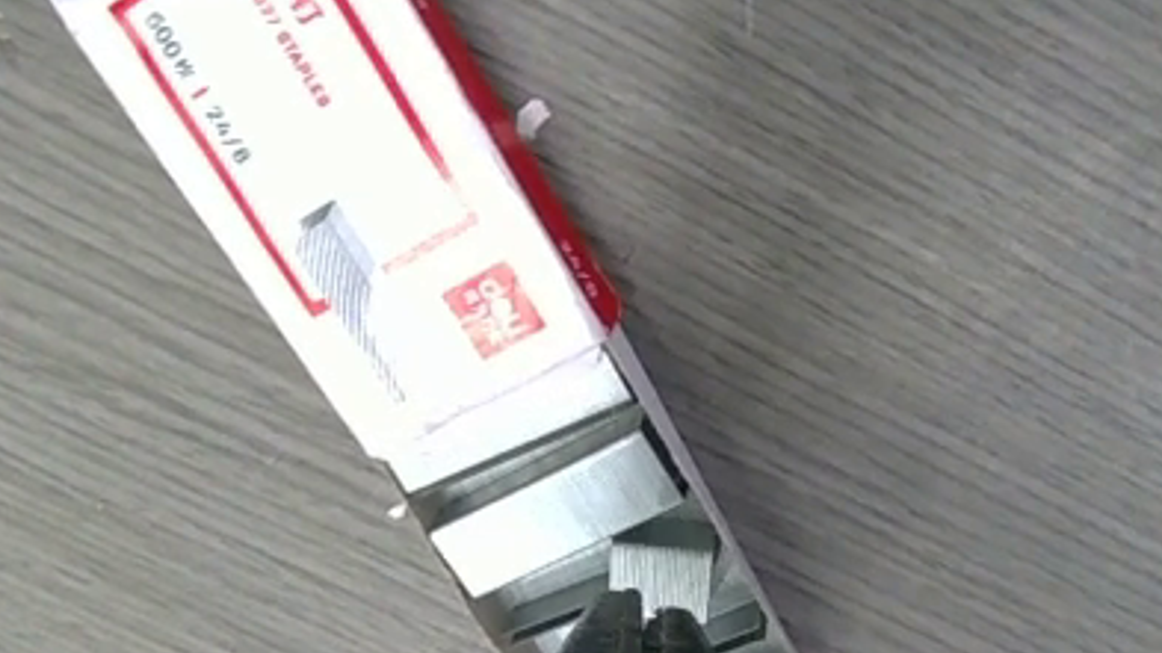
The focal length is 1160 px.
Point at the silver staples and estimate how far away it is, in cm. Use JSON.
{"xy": [554, 512], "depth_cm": 15.9}
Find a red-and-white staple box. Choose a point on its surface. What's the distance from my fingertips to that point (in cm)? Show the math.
Where the fingertips would meet: pixel (639, 626), depth: about 14.9 cm
Red-and-white staple box: pixel (326, 193), depth: about 14.0 cm
Forward = object depth - fingertip depth = 14.0 - 14.9 = -0.9 cm
Right of the fingertips: about -3.8 cm
Down from the fingertips: about -5.4 cm
Distance = sqrt(forward^2 + right^2 + down^2) = sqrt((-0.9)^2 + (-3.8)^2 + (-5.4)^2) = 6.7 cm
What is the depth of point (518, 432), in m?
0.152
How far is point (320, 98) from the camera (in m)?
0.135
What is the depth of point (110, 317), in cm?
16.5
